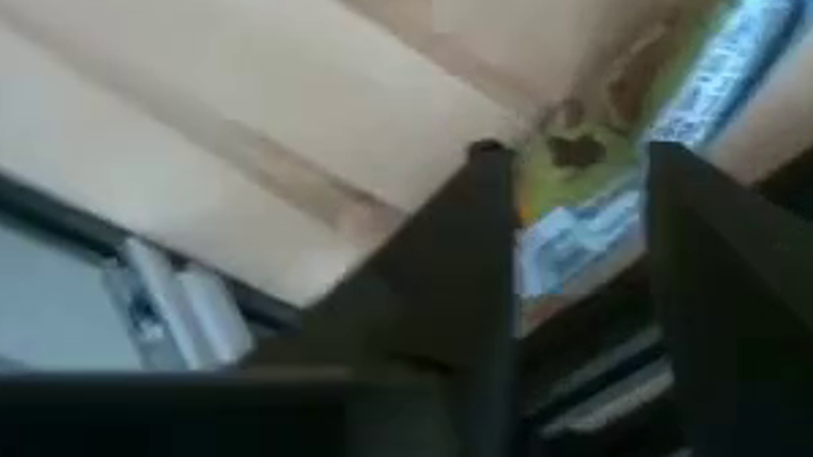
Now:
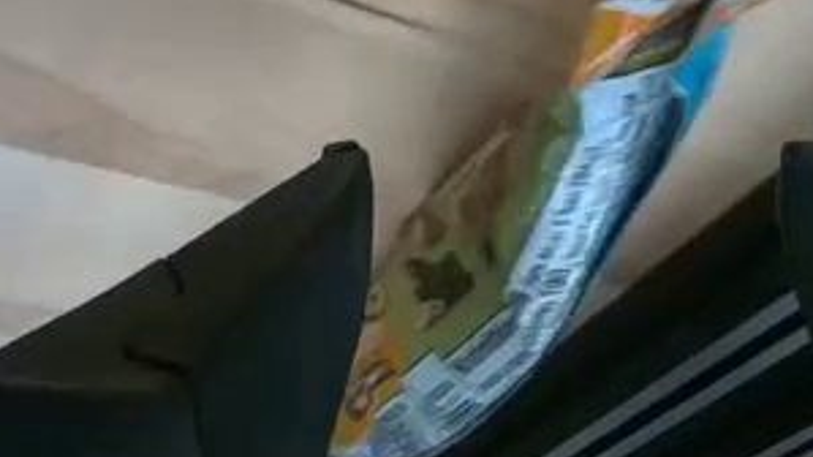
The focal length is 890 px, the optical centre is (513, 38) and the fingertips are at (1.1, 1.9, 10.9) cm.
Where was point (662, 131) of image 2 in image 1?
[782, 33]
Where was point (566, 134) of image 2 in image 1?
[728, 2]
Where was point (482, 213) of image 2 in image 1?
[635, 82]
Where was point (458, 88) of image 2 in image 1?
out of view
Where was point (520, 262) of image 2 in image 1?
[662, 117]
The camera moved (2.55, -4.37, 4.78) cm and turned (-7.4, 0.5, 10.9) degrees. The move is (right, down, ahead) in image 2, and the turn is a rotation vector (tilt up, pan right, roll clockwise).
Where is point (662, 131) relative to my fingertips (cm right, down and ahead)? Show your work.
Match in image 1: (782, 33)
Lens distortion: small
Corrected for the turn = (782, 33) rotated by (7.4, -0.5, -10.9) degrees = (760, -133)
Shift in y = -133 - 131 = -264 px
Pixels from centre = -133 - 38 = -171 px
Depth = (focal length · move down - pixels from centre · move ahead) / shift = (890 · (-4.37) - (-171) · 4.78) / (-264) = (-3889.3 - (-817.38)) / (-264) = -3071.92 / (-264) = 11.6 cm
Right of the camera = (x - centre x) · depth / focal length = (662 - 513) · 11.6 / 890 = 1.9 cm
Down from the camera = (y - centre y) · depth / focal length = (131 - 38) · 11.6 / 890 = 1.2 cm
Offset = (right, down, depth) - fingertips = (1.9, 1.2, 11.6) - (1.1, 1.9, 10.9) = (0.8, -0.7, 0.7) cm
Between the fingers? maybe
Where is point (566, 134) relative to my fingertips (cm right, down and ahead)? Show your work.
Match in image 1: (728, 2)
Lens distortion: small
Corrected for the turn = (728, 2) rotated by (7.4, -0.5, -10.9) degrees = (701, -154)
Shift in y = -154 - 134 = -288 px
Pixels from centre = -154 - 38 = -192 px
Depth = (focal length · move down - pixels from centre · move ahead) / shift = (890 · (-4.37) - (-192) · 4.78) / (-288) = (-3889.3 - (-917.76)) / (-288) = -2971.54 / (-288) = 10.3 cm
Right of the camera = (x - centre x) · depth / focal length = (566 - 513) · 10.3 / 890 = 0.6 cm
Down from the camera = (y - centre y) · depth / focal length = (134 - 38) · 10.3 / 890 = 1.1 cm
Offset = (right, down, depth) - fingertips = (0.6, 1.1, 10.3) - (1.1, 1.9, 10.9) = (-0.5, -0.8, -0.6) cm
Between the fingers? yes
